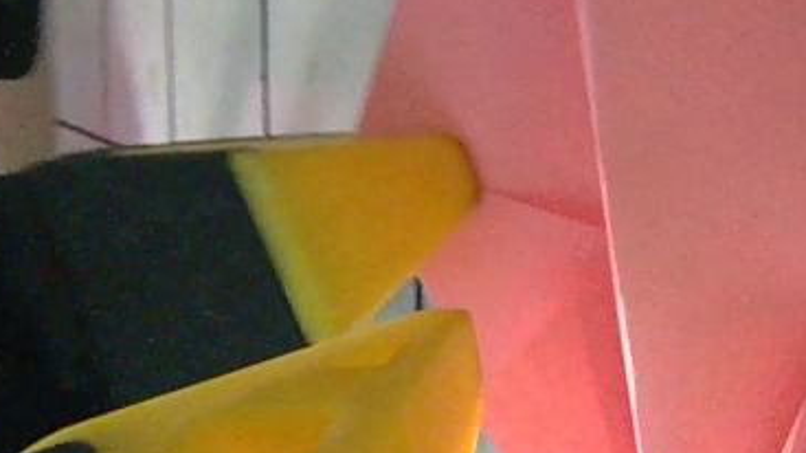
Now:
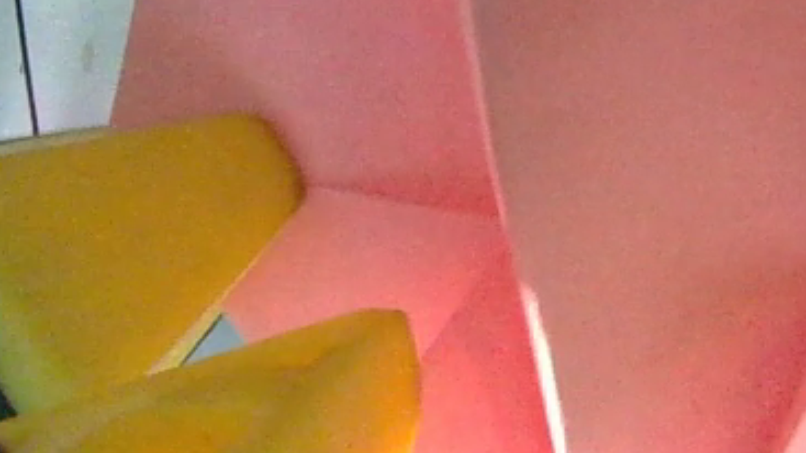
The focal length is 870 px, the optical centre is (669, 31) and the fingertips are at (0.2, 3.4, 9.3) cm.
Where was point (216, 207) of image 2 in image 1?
[419, 202]
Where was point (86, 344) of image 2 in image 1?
[340, 285]
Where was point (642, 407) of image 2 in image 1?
[696, 390]
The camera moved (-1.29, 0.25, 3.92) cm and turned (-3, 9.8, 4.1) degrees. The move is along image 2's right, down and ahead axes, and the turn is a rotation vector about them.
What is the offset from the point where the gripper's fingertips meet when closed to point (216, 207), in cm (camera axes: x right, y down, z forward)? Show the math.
Same point in image 1: (419, 202)
Lens distortion: too large to triangulate
Depth ≈ 10.9 cm
Right of the camera = (x - centre x) * depth / focal length = (216 - 669) * 10.9 / 870 = -5.7 cm
Down from the camera = (y - centre y) * depth / focal length = (207 - 31) * 10.9 / 870 = 2.2 cm
From the fingertips = (right, down, depth) - fingertips = (-5.7, 2.2, 10.9) - (0.2, 3.4, 9.3) = (-5.9, -1.2, 1.6) cm
If I closed now, would that point be between the fingertips? no
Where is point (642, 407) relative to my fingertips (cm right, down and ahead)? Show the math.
Same point in image 1: (696, 390)
Lens distortion: small
Without the rotation = (696, 390) rotated by (3, -9.8, -4.1) degrees = (571, 342)
Disparity in x = 571 - 642 = -71 px
Pixels from centre = 571 - 669 = -98 px
Depth = (focal length * move right - pixels from centre * move ahead) / disparity = (870 * (-1.29) - (-98) * 3.92) / (-71) = (-1122.3 - (-384.16)) / (-71) = -738.14 / (-71) = 10.4 cm
Right of the camera = (x - centre x) * depth / focal length = (642 - 669) * 10.4 / 870 = -0.3 cm
Down from the camera = (y - centre y) * depth / focal length = (407 - 31) * 10.4 / 870 = 4.5 cm
From the fingertips = (right, down, depth) - fingertips = (-0.3, 4.5, 10.4) - (0.2, 3.4, 9.3) = (-0.5, 1.1, 1.1) cm
If I closed now, would that point be between the fingertips? maybe
